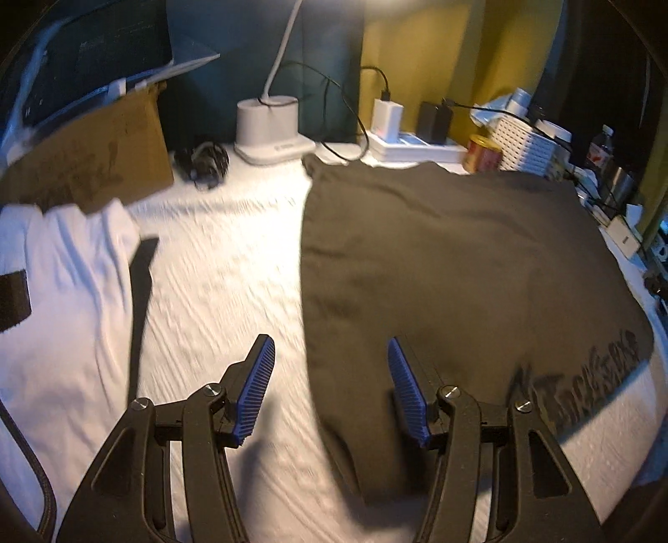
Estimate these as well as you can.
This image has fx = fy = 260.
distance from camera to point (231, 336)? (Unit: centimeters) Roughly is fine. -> 15
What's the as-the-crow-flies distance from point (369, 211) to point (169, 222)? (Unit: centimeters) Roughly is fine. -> 19
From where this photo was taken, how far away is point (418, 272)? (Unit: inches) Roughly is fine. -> 7
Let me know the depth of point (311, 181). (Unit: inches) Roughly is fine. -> 11
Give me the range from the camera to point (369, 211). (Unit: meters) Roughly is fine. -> 0.22
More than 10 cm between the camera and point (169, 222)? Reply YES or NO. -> YES.
